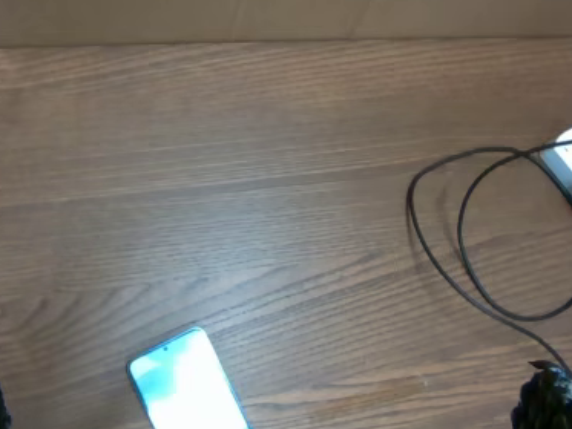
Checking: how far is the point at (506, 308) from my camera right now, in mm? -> 565 mm
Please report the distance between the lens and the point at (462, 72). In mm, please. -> 640 mm
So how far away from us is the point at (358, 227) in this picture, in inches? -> 21.2 in
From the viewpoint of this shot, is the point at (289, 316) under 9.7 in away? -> No
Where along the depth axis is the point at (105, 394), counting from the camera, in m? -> 0.422 m
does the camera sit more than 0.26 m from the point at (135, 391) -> Yes
